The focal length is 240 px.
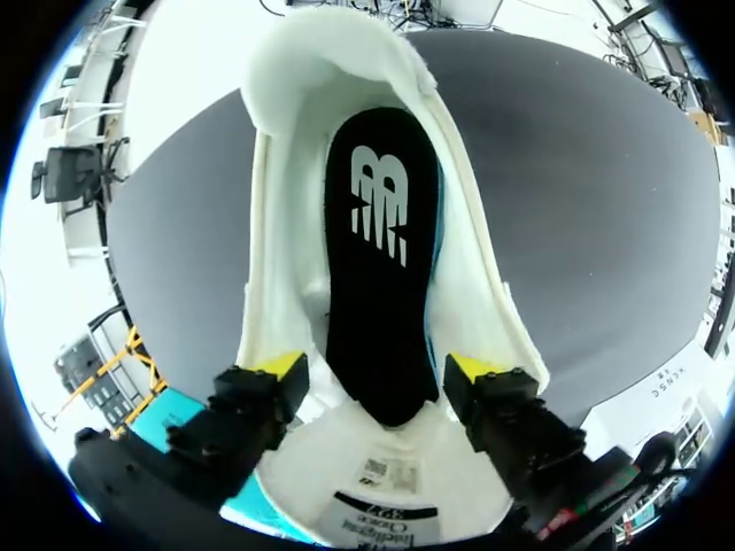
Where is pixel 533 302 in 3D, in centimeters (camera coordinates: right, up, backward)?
(12.7, -2.6, -16.0)

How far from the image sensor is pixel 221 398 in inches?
2.39

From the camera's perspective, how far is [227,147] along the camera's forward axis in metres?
0.161

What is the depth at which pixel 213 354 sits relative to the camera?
250 mm

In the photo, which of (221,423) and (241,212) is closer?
(221,423)

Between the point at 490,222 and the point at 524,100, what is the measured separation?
9.8 cm

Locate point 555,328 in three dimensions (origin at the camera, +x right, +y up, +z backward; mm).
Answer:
(160, -52, -164)

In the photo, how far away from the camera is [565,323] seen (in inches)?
6.30

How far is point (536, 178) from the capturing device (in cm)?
13.2

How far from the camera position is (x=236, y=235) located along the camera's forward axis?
0.186m

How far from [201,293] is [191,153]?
5.91 inches

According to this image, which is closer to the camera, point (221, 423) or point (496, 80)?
point (221, 423)

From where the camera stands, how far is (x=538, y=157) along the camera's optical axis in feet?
0.416

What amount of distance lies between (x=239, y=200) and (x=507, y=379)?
0.214 meters

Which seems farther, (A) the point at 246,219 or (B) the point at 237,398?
(A) the point at 246,219

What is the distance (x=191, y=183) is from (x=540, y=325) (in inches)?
13.69

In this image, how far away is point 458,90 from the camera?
12.2 centimetres

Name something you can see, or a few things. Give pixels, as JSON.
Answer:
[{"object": "black insole", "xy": [379, 264]}, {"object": "white shoe", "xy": [346, 80]}]
